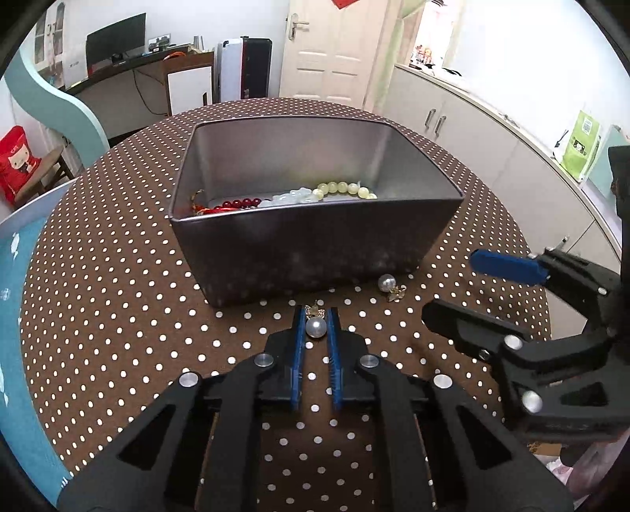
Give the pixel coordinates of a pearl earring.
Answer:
(x=315, y=327)
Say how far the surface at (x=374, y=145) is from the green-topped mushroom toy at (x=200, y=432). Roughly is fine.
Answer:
Not in the image.
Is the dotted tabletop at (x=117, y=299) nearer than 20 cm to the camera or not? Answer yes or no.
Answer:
Yes.
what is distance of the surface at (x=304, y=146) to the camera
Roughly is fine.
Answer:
Roughly 17 cm.
